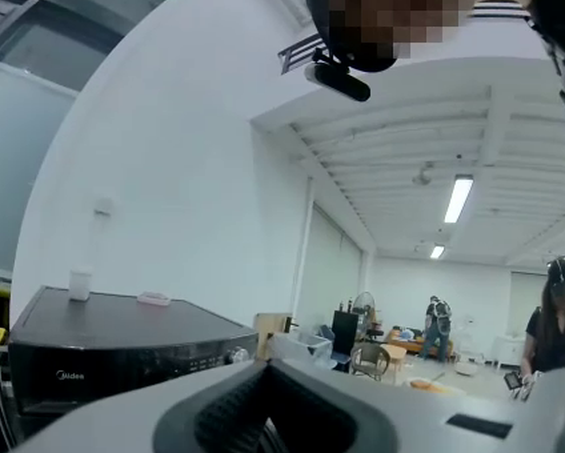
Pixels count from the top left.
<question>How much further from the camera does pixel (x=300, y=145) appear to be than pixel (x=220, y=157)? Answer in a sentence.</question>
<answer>The gap is 78 centimetres.</answer>
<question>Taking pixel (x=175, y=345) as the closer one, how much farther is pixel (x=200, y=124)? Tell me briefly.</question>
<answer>By about 98 centimetres.</answer>
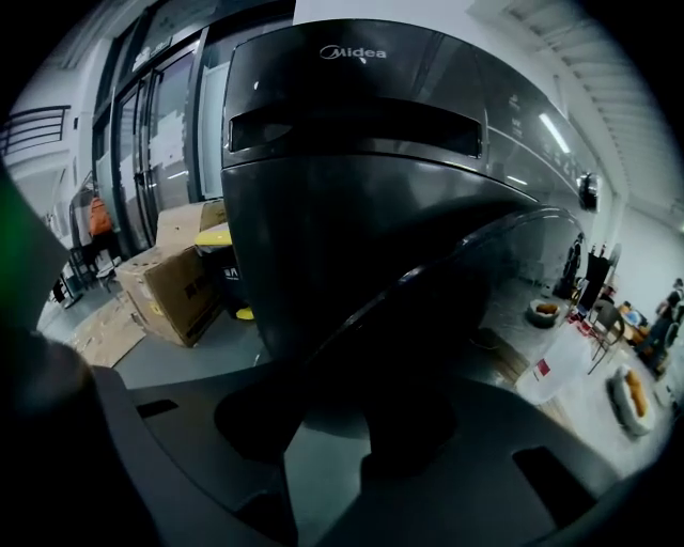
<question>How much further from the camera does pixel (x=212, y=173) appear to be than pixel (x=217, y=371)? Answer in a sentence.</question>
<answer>The gap is 38 centimetres.</answer>
